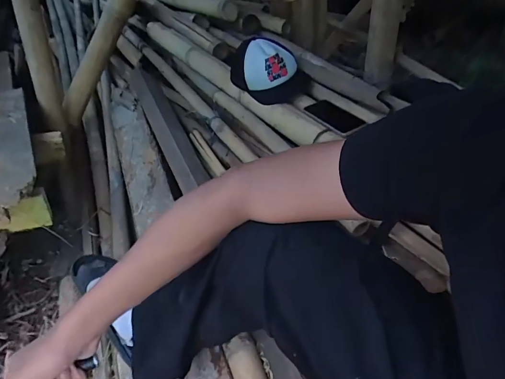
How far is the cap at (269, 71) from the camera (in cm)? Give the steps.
Opposite edges: (240, 44), (305, 90)
Physical size ≈ 24.2 cm
Size in pixels = √((305 - 240)² + (90 - 44)²) = 80 px
Focal length ≈ 360 px
Depth = focal length · physical size / size in pixels = 360 · 24.2 / 80 = 108.9 cm
